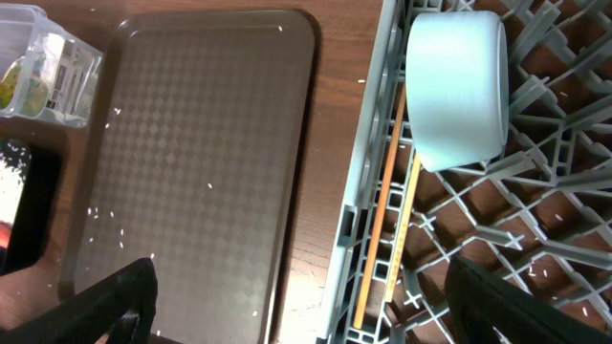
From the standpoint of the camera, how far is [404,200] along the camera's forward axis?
0.933ft

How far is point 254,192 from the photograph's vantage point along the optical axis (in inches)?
13.64

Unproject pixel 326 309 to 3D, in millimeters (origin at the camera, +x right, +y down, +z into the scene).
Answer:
(16, 97, 215)

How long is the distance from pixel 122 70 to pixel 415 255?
43.8cm

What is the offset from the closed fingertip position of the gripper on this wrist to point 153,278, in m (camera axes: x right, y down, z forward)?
(-0.048, 0.000, 0.006)

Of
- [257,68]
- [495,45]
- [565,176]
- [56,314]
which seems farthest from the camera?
[257,68]

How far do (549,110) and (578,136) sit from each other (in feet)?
0.10

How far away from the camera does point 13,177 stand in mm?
408

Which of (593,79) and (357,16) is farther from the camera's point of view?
(357,16)

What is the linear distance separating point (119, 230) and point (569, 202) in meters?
0.48

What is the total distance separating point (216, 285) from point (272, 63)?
0.26 m

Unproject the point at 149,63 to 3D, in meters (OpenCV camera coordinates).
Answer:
(-0.205, -0.143, 0.413)

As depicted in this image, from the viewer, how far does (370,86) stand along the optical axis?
22.6cm

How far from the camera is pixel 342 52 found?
340mm

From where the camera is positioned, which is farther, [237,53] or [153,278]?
[237,53]

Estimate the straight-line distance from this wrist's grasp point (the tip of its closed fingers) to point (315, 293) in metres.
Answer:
0.24

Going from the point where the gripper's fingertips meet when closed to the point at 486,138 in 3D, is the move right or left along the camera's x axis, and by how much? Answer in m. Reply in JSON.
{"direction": "right", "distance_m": 0.112}

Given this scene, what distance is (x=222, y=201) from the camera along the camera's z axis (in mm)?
356

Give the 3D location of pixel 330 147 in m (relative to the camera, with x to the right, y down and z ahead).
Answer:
(0.029, -0.024, 0.331)

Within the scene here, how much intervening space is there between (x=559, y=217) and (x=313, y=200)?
21.9 centimetres

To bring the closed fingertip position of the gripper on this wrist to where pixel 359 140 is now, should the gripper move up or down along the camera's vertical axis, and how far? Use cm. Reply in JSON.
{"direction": "up", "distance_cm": 5.6}

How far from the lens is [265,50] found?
36.5 centimetres

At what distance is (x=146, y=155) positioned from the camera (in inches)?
15.56

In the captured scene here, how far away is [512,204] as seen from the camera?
26.8 centimetres

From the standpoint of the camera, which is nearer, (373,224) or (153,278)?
(153,278)

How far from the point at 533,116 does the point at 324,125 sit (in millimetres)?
190

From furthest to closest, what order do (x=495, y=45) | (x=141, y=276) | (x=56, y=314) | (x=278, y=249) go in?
1. (x=278, y=249)
2. (x=495, y=45)
3. (x=141, y=276)
4. (x=56, y=314)
